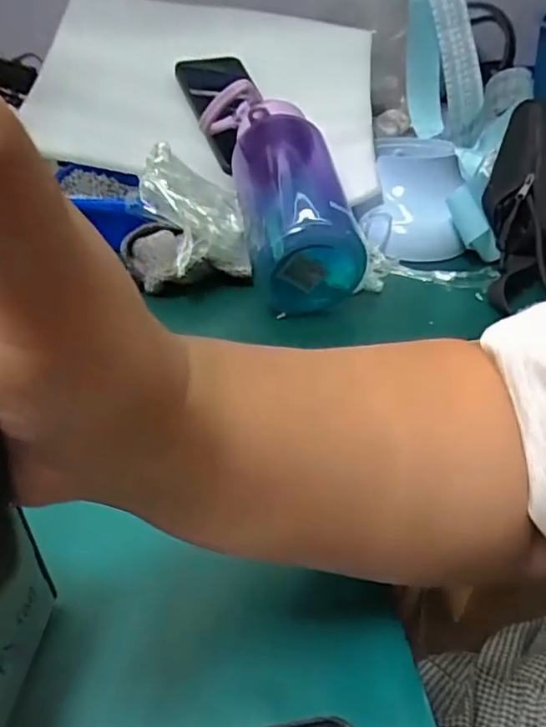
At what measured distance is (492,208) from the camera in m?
0.511

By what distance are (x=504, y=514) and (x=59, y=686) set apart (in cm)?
20.0

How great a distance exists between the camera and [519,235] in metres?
0.522

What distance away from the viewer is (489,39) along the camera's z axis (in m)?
0.872

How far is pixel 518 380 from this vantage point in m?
0.240

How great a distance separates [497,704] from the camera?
0.384 metres

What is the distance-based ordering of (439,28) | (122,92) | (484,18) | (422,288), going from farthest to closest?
(484,18), (439,28), (122,92), (422,288)

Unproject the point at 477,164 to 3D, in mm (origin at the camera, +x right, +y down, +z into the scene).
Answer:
(220, -215, 629)

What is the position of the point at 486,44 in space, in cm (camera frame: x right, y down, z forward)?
(31.9, -47.7, 87.2)

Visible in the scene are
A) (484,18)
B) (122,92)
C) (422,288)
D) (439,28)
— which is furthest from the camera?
(484,18)

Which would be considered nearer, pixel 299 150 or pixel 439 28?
pixel 299 150

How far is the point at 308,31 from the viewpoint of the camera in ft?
2.344

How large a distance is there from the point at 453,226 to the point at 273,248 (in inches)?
8.26

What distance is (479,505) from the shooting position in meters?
0.230

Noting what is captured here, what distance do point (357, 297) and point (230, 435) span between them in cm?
34.6

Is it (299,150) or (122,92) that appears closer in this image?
(299,150)

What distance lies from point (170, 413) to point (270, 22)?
0.689 meters

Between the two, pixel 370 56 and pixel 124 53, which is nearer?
pixel 124 53

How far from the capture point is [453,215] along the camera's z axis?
0.537 meters

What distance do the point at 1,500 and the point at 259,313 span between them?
33.2cm

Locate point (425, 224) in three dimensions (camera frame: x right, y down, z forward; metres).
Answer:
(0.142, -0.130, 0.544)

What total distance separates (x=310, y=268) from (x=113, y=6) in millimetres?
500

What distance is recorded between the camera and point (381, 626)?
0.266 meters
